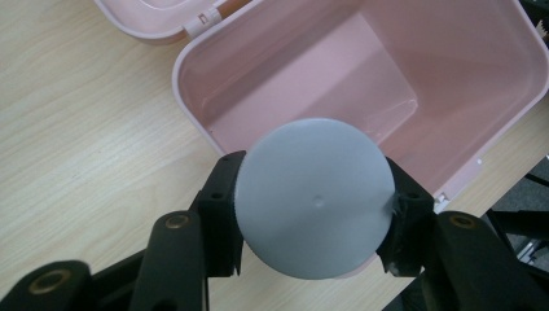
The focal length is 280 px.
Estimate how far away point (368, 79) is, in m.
0.30
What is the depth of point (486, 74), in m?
0.23
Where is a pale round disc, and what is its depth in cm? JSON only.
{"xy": [315, 189], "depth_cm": 7.8}
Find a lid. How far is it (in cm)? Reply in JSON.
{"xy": [157, 21], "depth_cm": 15.8}
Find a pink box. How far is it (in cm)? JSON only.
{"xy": [424, 70], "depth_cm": 28.2}
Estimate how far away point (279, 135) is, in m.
0.08
